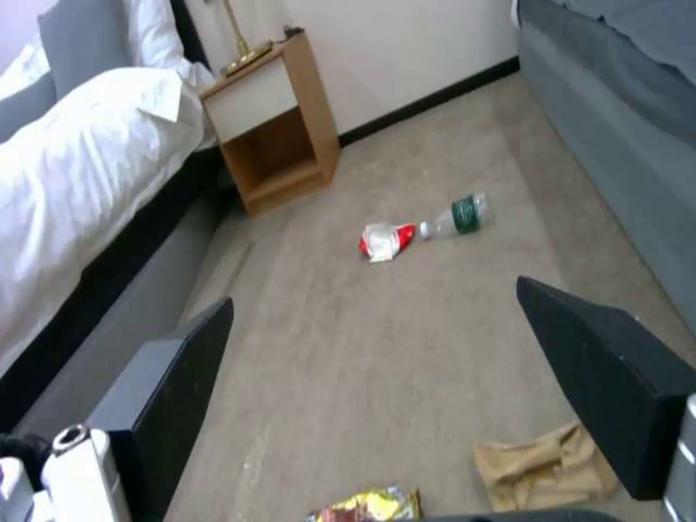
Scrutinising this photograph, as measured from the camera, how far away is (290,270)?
116.1 cm

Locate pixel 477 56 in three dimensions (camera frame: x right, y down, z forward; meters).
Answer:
(0.548, -0.638, 1.508)

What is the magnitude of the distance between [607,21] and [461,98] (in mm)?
1021

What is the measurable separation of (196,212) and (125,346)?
60.6cm

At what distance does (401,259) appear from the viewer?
951 millimetres

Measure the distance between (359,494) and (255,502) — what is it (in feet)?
0.679

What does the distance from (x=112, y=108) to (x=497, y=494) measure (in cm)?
128.4

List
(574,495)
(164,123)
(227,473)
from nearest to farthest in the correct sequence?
1. (574,495)
2. (227,473)
3. (164,123)

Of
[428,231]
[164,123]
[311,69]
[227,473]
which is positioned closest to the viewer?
[227,473]

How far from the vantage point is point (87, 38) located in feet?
4.398

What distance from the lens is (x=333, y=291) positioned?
3.214 ft

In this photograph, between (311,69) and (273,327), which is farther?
(311,69)

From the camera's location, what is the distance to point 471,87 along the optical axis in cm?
155.9

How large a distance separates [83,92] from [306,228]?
82.8 cm

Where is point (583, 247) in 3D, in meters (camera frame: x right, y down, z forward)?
(0.479, -0.014, 0.721)

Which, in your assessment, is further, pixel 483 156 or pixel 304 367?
pixel 483 156

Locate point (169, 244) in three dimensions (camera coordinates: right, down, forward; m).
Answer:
(-0.641, -0.033, 1.276)

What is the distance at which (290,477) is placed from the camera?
64.2 cm

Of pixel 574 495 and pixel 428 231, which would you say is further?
pixel 428 231

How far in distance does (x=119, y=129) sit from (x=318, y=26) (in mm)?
871

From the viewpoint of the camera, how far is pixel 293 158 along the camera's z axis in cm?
167.9

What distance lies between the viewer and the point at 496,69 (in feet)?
4.973

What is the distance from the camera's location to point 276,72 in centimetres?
133.1
